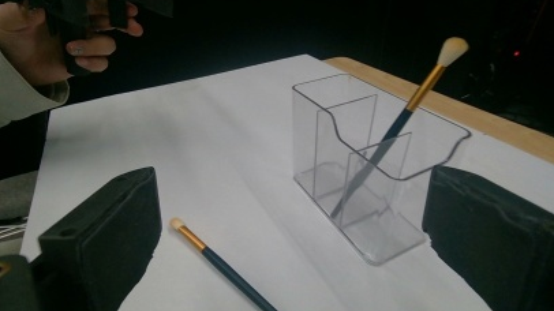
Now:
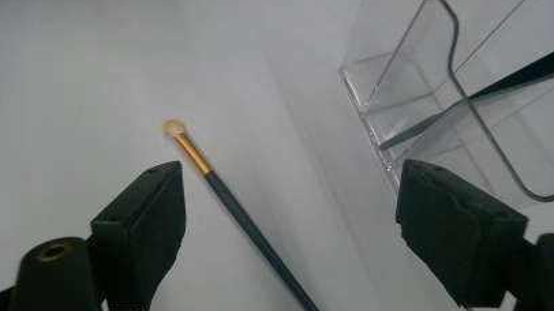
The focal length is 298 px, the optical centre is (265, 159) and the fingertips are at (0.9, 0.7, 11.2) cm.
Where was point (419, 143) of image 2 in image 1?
[351, 204]
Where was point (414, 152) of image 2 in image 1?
[350, 210]
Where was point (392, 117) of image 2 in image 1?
[335, 198]
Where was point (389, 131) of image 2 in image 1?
[333, 205]
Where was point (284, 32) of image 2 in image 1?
[252, 162]
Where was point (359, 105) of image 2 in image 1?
[311, 196]
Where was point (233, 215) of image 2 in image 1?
[226, 276]
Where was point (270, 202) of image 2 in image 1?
[255, 264]
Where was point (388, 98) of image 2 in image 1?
[328, 187]
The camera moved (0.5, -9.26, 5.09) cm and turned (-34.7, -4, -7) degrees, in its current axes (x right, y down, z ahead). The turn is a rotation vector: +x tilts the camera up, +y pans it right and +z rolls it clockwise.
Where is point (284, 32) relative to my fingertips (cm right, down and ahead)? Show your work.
In image 1: (252, 162)
Lens distortion: small
With the camera's turn undone = (252, 162) rotated by (34.7, 4, 7) degrees = (286, -43)
Disparity in y = -43 - 32 = -75 px
Pixels from centre = -43 - 159 = -202 px
Depth = (focal length × move down - pixels from centre × move ahead) / disparity = (298 × (-9.26) - (-202) × 5.09) / (-75) = (-2759.48 - (-1028.18)) / (-75) = -1731.3 / (-75) = 23.1 cm
Right of the camera = (x - centre x) × depth / focal length = (284 - 265) × 23.1 / 298 = 1.5 cm
Down from the camera = (y - centre y) × depth / focal length = (32 - 159) × 23.1 / 298 = -9.8 cm
Offset = (right, down, depth) - fingertips = (1.5, -9.8, 23.1) - (0.9, 0.7, 11.2) = (0.6, -10.5, 11.9) cm
If I closed now, would that point be between the fingertips? no
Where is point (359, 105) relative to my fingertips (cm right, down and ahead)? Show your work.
In image 1: (311, 196)
Lens distortion: small
With the camera's turn undone = (311, 196) rotated by (34.7, 4, 7) degrees = (346, 11)
Disparity in y = 11 - 105 = -94 px
Pixels from centre = 11 - 159 = -148 px
Depth = (focal length × move down - pixels from centre × move ahead) / disparity = (298 × (-9.26) - (-148) × 5.09) / (-94) = (-2759.48 - (-753.32)) / (-94) = -2006.16 / (-94) = 21.3 cm
Right of the camera = (x - centre x) × depth / focal length = (359 - 265) × 21.3 / 298 = 6.7 cm
Down from the camera = (y - centre y) × depth / focal length = (105 - 159) × 21.3 / 298 = -3.9 cm
Offset = (right, down, depth) - fingertips = (6.7, -3.9, 21.3) - (0.9, 0.7, 11.2) = (5.8, -4.6, 10.1) cm
If I closed now, would that point be between the fingertips? no
